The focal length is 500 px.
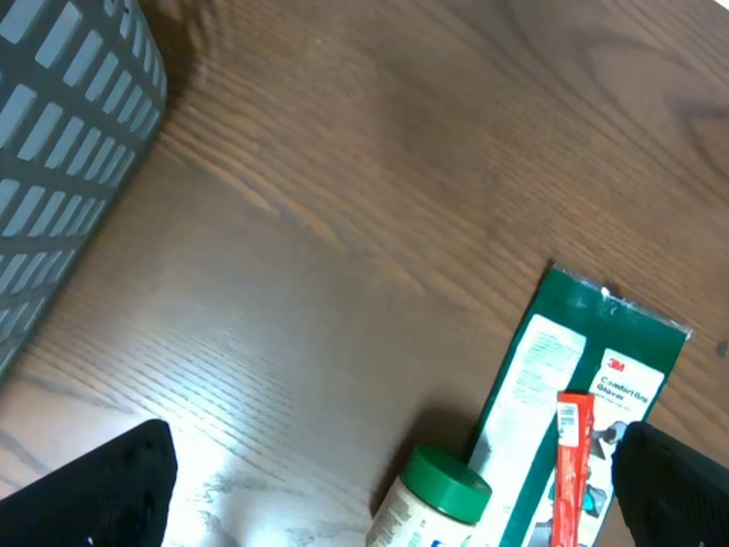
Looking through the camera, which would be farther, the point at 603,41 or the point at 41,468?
the point at 603,41

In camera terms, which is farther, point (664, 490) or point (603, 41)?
point (603, 41)

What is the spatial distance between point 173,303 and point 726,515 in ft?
1.214

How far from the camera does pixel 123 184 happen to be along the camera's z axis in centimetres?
35.5

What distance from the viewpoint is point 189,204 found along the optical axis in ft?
1.242

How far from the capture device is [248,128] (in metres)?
0.382

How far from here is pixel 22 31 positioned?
17.4cm

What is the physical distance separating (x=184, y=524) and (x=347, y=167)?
0.301 m

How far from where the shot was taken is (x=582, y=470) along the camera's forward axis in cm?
39.5

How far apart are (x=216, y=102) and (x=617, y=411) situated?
1.331 feet

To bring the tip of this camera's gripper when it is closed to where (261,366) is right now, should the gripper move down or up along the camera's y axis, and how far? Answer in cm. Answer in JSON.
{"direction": "down", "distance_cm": 3.8}

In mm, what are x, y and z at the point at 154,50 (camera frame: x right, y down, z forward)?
(-121, -129, 290)

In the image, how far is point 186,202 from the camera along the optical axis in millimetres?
378

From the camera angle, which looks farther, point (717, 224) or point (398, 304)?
point (717, 224)

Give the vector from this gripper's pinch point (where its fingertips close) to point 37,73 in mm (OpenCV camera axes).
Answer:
(-129, -110, 98)

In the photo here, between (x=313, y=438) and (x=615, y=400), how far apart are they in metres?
0.251

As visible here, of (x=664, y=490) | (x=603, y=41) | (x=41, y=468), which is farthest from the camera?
(x=603, y=41)

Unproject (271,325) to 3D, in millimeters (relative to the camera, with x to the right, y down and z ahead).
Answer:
(-71, 40, 385)

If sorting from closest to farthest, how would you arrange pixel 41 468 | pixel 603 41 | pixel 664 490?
pixel 664 490 < pixel 41 468 < pixel 603 41

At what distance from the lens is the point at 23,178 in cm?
22.5

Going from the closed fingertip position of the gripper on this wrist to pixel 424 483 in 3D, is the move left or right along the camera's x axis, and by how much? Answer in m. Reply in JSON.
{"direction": "right", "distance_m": 0.038}

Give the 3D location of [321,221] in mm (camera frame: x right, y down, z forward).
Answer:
(-33, -41, 388)

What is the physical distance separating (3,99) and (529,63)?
1.192ft

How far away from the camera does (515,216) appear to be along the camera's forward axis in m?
0.402

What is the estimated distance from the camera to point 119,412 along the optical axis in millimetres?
376

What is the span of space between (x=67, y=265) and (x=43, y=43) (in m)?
0.197

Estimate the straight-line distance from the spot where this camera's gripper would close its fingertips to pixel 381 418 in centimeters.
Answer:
30.9
